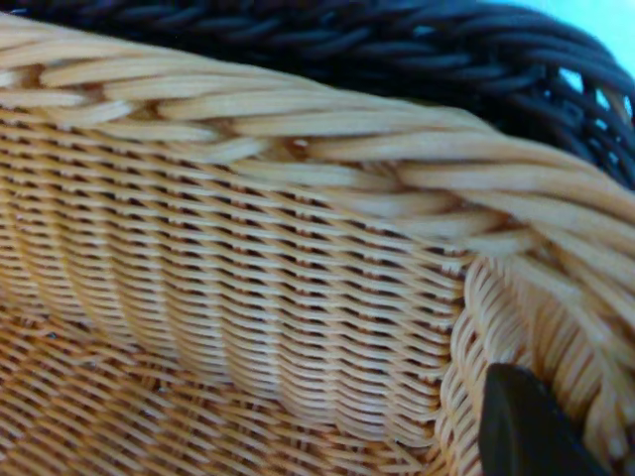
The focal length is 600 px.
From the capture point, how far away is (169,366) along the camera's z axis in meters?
0.26

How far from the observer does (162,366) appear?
26.2 centimetres
